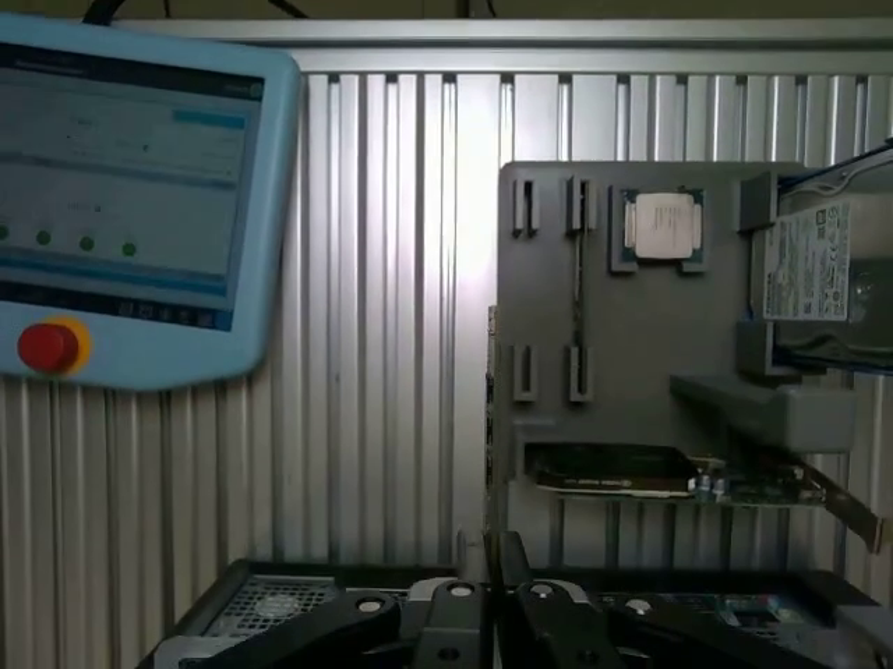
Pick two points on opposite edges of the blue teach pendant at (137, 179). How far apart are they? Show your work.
Actual size ≈ 22.7 cm
Endpoints: (114, 388), (153, 36)
Apparent size = √((153 - 114)² + (388 - 36)²) = 354 px
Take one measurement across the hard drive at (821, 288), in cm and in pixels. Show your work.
Actual size ≈ 10.7 cm
Endpoints: (821, 170), (821, 368)
Apparent size = 368 - 170 = 198 px
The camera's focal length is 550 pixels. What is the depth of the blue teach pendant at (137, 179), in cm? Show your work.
Depth = focal length × actual size / apparent size = 550 × 22.7 / 354 = 35.3 cm
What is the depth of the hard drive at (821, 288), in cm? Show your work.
Depth = focal length × actual size / apparent size = 550 × 10.7 / 198 = 29.7 cm
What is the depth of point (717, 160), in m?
0.370
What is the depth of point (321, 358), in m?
0.384
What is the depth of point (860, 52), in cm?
36.4
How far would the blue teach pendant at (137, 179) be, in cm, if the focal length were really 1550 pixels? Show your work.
Depth = focal length × actual size / apparent size = 1550 × 22.7 / 354 = 99.4 cm
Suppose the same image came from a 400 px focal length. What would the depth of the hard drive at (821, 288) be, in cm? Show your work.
Depth = focal length × actual size / apparent size = 400 × 10.7 / 198 = 21.6 cm
